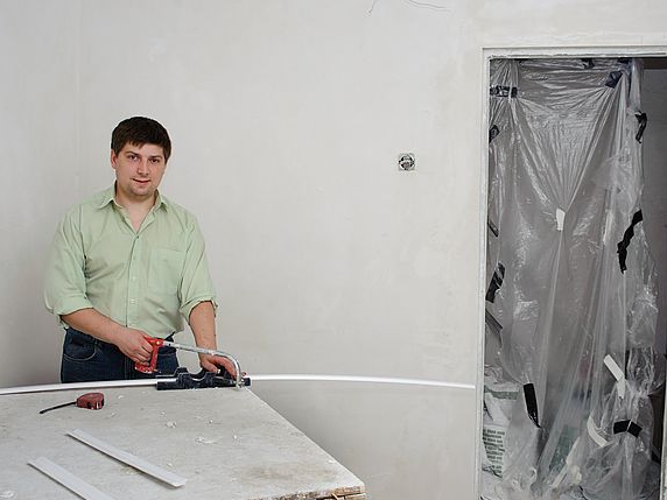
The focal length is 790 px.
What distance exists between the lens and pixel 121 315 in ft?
8.34

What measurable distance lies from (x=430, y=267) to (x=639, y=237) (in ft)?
2.87

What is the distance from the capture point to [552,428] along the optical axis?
326 centimetres

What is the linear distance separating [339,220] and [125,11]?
4.02 ft

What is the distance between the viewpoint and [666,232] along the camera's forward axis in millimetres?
3678

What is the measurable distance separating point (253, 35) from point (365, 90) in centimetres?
51

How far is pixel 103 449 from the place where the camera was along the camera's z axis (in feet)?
5.82

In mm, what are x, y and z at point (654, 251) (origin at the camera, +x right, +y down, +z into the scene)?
(1535, 4, 3710)

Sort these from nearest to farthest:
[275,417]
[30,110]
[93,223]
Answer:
1. [275,417]
2. [93,223]
3. [30,110]

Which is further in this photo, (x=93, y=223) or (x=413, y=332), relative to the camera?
(x=413, y=332)

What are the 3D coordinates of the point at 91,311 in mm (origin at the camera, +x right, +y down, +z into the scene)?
(-713, 184, 2386)

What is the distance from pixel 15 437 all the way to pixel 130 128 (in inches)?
39.2

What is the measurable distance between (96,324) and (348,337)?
113 cm

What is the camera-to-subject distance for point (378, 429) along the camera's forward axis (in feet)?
10.5

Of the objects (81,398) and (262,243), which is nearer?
(81,398)

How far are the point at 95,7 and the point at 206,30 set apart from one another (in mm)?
475

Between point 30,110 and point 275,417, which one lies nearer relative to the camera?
point 275,417

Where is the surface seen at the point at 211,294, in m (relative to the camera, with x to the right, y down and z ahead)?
(-0.39, 0.14, 2.59)

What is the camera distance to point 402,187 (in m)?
3.13

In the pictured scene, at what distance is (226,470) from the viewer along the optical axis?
1.64 m

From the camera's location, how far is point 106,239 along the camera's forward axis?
2518mm

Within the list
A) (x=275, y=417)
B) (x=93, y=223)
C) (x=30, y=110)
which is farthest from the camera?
(x=30, y=110)

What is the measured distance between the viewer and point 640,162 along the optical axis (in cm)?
319
